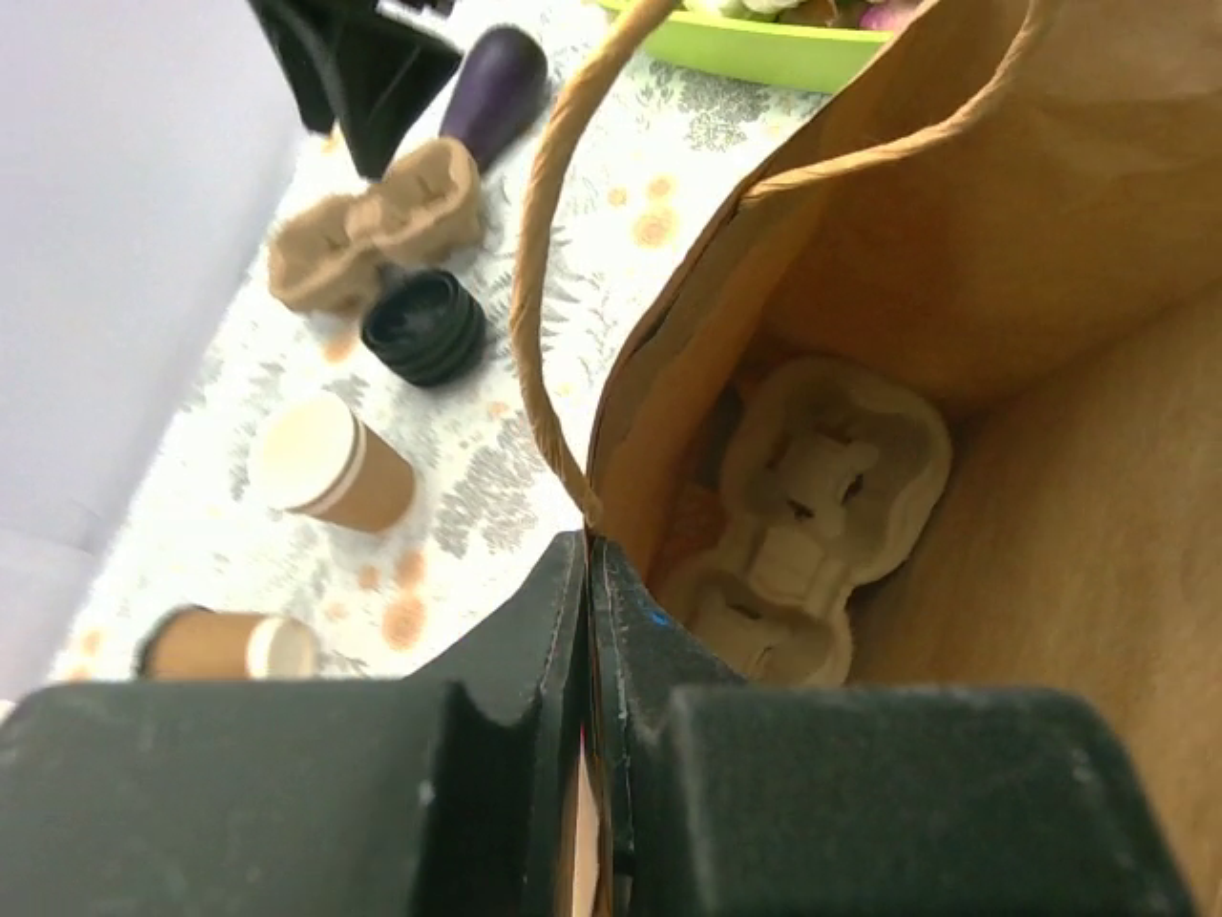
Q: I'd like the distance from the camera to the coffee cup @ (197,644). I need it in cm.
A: Close to 52.8 centimetres.
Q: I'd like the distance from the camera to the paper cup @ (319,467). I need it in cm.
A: Close to 50.8 centimetres.
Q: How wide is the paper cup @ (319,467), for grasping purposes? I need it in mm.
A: About 75 millimetres.
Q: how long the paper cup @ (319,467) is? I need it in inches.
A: 4.6 inches or so.
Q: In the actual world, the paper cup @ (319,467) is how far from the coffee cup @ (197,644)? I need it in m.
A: The distance is about 0.159 metres.
